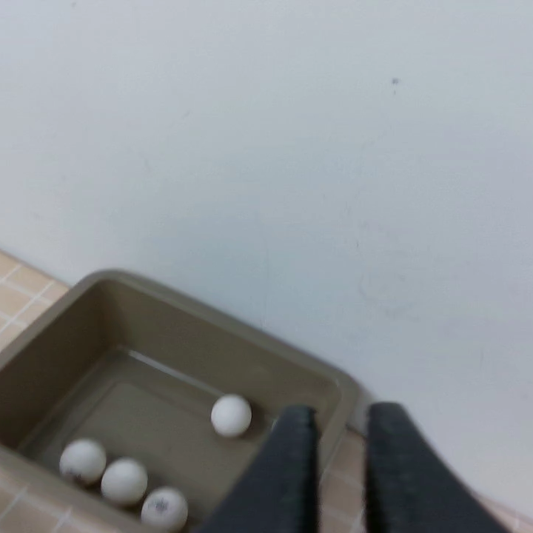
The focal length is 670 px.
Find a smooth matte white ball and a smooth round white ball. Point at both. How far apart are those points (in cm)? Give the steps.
Smooth matte white ball: pixel (85, 454), depth ≈ 61.2 cm
Smooth round white ball: pixel (229, 409), depth ≈ 66.9 cm
Offset in the image plane ≈ 12.6 cm
Depth offset = 66.9 - 61.2 = 5.7 cm
Total distance = √(offset in the image plane² + depth offset²) = √(12.6² + 5.7²) = 13.8 cm
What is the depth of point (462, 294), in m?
0.532
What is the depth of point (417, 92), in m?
0.437
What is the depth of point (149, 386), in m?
0.719
